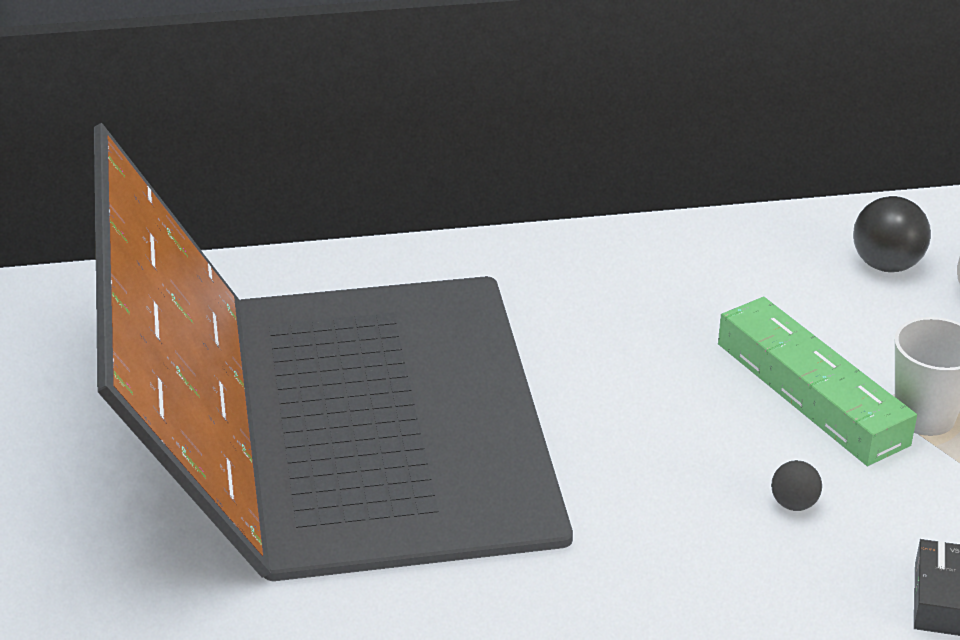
> Camera-to-ball near <796, 485> range in cm? Just the number.
146
> If I'm looking through this camera, how far away is point <800, 481> in cm? Just the number.
146
> please estimate depth for the box near <817, 381>
Report lengths in cm. Just the number.
157
> how far apart the ball near <796, 485> and the box near <817, 381>
Report lengths in cm. Just the number.
13
> please estimate depth for point <473, 157>
Report lengths in cm. Just the number.
201
